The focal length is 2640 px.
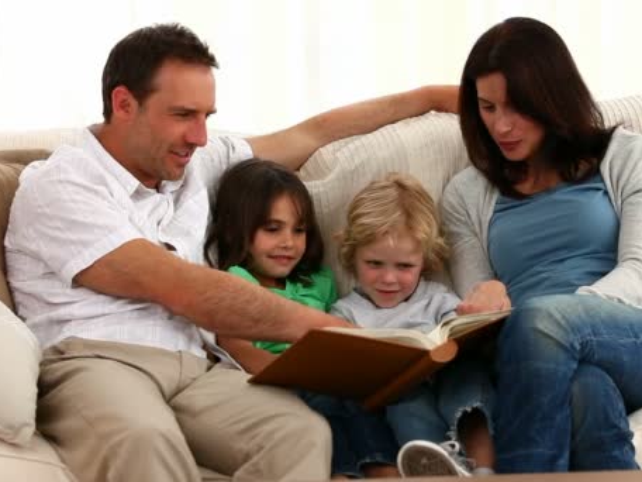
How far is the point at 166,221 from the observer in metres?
5.01

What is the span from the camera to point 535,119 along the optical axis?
532cm

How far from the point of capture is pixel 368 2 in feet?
27.7

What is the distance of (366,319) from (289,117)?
330 centimetres

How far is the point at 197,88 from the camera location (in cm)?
502

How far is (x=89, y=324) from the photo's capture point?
4662mm

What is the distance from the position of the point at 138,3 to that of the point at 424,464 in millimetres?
4235

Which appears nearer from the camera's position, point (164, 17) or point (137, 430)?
point (137, 430)

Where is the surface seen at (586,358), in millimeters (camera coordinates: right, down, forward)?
(449, 199, 4464)

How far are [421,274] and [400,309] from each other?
226 millimetres

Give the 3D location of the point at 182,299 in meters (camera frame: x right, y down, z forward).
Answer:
(-0.24, 0.10, 4.58)

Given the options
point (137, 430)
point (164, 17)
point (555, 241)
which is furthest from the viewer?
point (164, 17)

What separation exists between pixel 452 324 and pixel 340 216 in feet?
4.69

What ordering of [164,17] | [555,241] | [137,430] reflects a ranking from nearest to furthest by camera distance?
[137,430] → [555,241] → [164,17]

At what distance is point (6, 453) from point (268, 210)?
54.4 inches

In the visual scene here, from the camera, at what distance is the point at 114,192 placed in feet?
15.9

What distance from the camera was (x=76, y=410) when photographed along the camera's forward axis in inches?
166

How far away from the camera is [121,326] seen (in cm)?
467

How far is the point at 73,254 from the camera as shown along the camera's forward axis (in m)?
4.61

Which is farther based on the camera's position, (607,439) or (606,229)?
(606,229)

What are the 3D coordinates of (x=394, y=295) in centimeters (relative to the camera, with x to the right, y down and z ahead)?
(15, 11, 529)

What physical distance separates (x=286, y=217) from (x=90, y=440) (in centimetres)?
127
